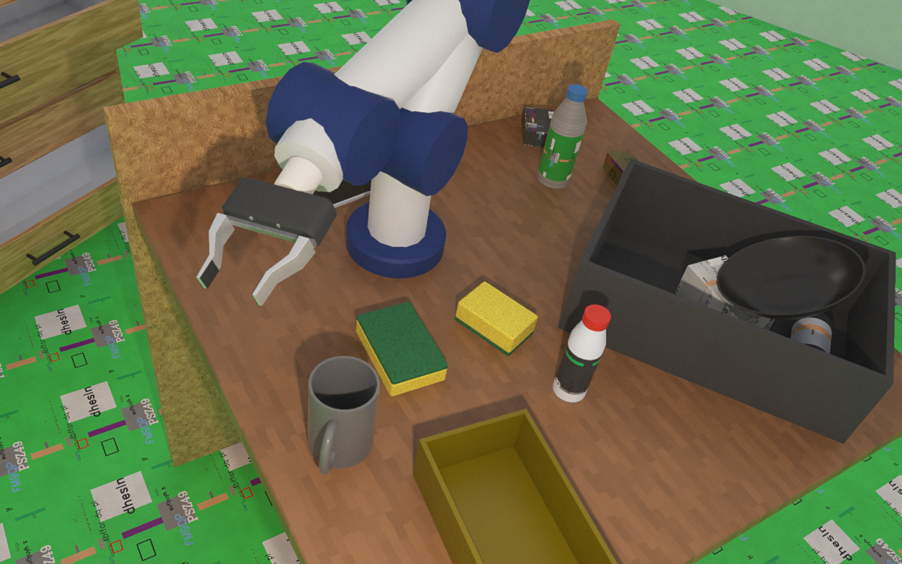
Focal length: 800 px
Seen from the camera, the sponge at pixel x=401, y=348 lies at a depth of 968mm.
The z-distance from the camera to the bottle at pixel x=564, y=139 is 1226mm.
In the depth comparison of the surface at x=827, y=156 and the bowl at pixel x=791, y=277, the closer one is the bowl at pixel x=791, y=277.
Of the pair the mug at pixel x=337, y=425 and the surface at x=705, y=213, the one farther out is the surface at x=705, y=213.
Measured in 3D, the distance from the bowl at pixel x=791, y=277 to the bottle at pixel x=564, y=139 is 388mm.
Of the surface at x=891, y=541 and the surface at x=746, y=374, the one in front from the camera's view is the surface at x=746, y=374.
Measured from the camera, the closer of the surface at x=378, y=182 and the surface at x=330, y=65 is the surface at x=378, y=182.
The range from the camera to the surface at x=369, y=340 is 972mm.
